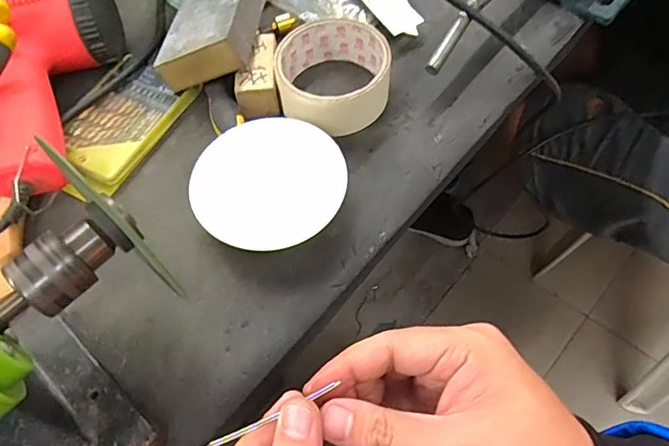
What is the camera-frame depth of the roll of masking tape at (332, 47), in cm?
38.3
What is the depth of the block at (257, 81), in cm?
39.4
